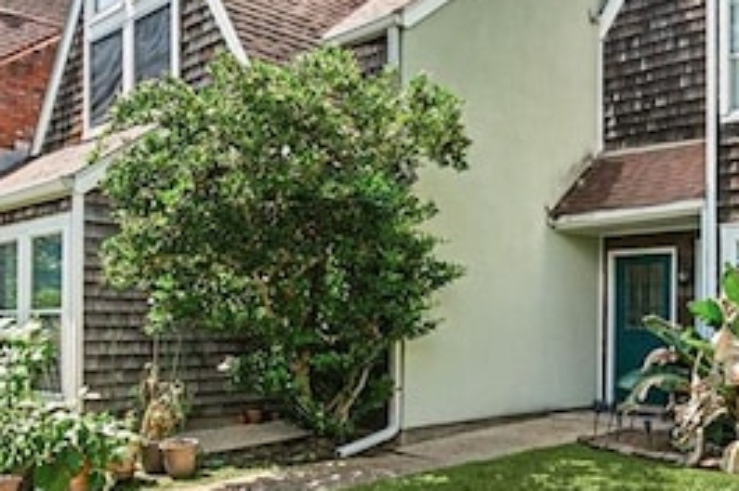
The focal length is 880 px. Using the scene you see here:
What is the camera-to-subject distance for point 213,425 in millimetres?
11106

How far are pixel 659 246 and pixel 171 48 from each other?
736 cm

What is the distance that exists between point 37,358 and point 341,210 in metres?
3.15

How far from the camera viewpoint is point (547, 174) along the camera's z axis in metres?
11.7

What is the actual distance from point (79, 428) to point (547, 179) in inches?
265

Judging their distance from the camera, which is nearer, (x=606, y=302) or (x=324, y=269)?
(x=324, y=269)

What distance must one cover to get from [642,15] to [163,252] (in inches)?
290

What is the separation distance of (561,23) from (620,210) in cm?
289

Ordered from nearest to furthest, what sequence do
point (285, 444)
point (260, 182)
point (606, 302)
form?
point (260, 182) < point (285, 444) < point (606, 302)

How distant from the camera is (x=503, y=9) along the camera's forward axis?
1120 centimetres

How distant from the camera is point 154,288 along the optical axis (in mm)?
8904

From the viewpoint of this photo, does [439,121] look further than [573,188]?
No

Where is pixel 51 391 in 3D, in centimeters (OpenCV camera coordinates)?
(-382, 174, 1102)

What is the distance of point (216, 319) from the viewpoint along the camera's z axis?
8877 millimetres

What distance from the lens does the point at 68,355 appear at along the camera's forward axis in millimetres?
10497

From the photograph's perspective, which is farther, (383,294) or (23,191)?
(23,191)

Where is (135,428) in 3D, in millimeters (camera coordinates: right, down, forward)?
(-2625, 2039, 10255)

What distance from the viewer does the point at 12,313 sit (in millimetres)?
12184

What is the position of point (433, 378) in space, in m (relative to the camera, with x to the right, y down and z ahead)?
(0.77, 1.55, 10.49)

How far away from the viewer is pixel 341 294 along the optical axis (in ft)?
29.4

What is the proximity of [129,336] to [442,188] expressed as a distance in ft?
13.5

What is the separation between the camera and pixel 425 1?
10.3 meters

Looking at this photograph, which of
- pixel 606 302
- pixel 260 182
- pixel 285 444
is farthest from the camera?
pixel 606 302
